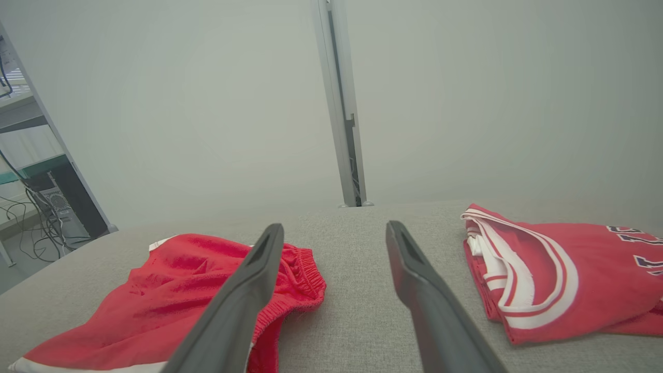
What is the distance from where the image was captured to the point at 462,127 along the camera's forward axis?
63.5cm

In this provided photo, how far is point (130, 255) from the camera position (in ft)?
1.466

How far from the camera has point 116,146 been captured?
2.736 feet

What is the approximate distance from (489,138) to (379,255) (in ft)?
1.655

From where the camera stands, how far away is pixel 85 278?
405 millimetres

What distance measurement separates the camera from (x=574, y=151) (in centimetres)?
60.3

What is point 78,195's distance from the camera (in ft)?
4.069

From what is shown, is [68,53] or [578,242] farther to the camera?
[68,53]

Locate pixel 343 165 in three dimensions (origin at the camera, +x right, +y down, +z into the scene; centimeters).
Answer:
(3.5, -6.1, 73.1)

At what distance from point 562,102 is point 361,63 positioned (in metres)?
0.472

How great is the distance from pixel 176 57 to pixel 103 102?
0.319 m

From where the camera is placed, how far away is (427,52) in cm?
58.6

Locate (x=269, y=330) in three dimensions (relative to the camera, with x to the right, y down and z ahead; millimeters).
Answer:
(-50, 118, 209)

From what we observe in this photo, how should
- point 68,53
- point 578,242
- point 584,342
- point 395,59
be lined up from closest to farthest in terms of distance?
point 584,342 < point 578,242 < point 395,59 < point 68,53

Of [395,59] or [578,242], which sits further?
[395,59]

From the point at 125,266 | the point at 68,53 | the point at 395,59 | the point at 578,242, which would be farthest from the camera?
the point at 68,53

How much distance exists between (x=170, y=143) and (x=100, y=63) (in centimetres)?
29.6

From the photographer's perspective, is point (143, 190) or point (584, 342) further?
point (143, 190)

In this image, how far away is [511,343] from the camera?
192 millimetres

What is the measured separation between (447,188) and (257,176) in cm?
55.0

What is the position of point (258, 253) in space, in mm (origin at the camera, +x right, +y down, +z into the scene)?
(-25, 23, 89)

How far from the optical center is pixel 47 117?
2.733 ft

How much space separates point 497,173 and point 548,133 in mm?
142
